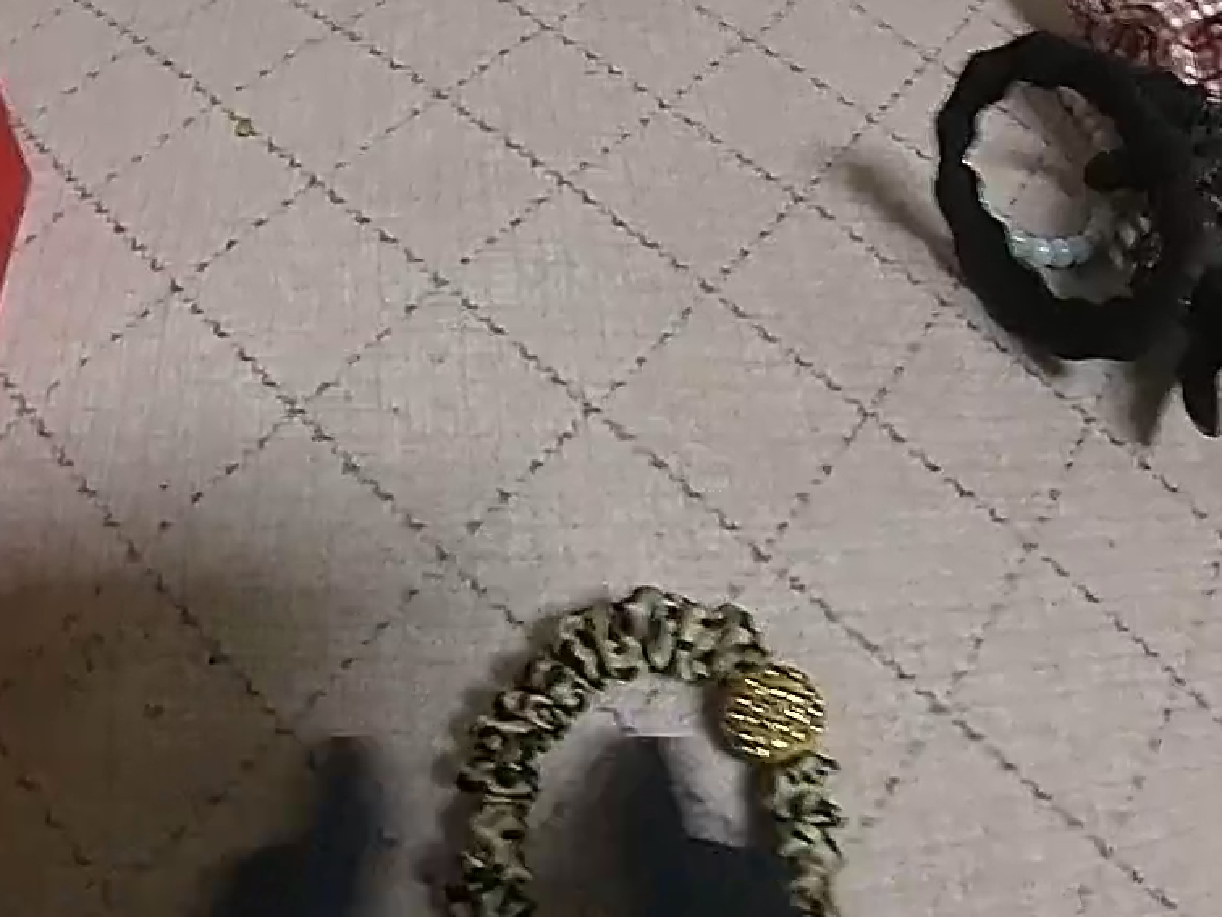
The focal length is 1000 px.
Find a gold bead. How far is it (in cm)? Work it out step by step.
Location: (768, 704)
Opposite edges: (771, 663), (771, 764)
Apparent size = 764 - 663 = 101 px
True size: about 1.4 cm
Distance = focal length * true size / apparent size = 1000 * 1.4 / 101 = 13.9 cm
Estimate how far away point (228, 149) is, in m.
0.181
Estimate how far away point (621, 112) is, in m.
0.188
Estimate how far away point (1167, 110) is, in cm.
15.1
